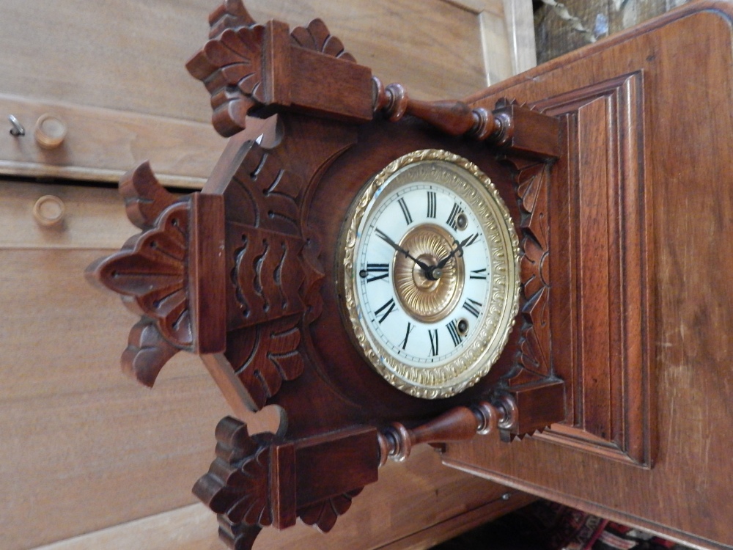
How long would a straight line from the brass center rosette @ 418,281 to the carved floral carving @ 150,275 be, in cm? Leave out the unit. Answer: 19.8
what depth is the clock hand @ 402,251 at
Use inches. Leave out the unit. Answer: 21.5
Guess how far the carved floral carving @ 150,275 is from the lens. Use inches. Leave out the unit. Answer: 17.3
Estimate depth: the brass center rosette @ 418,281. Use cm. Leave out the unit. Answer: 56.0
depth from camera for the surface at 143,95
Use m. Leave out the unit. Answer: 0.707
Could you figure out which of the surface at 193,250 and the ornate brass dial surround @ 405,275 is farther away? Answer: ornate brass dial surround @ 405,275
